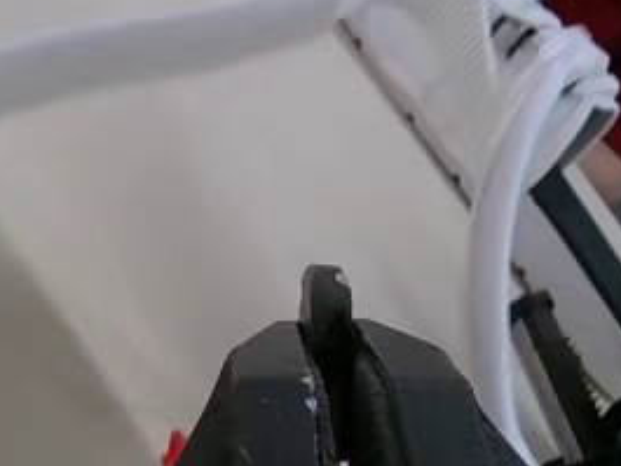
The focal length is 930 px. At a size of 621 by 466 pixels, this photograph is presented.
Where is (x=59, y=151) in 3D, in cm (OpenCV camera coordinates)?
(-5.3, -1.7, 19.1)

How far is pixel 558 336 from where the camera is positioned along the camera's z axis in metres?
0.25

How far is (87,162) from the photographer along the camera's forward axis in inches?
7.75

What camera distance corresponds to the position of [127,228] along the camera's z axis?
0.640 feet

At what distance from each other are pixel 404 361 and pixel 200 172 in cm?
15.7

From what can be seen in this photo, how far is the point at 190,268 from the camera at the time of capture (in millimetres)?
206

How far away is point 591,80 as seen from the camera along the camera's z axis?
40.7 centimetres

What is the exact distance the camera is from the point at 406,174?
0.37 metres

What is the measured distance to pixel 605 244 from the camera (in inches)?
18.29

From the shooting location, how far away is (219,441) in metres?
0.07

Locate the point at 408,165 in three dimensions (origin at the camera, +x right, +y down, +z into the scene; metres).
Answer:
(0.039, -0.027, 0.379)

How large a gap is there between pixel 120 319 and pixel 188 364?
18 millimetres

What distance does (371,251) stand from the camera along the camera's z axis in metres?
0.29

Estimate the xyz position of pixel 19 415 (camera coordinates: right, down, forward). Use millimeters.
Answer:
(-47, 29, 143)

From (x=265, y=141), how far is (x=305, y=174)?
0.02 metres
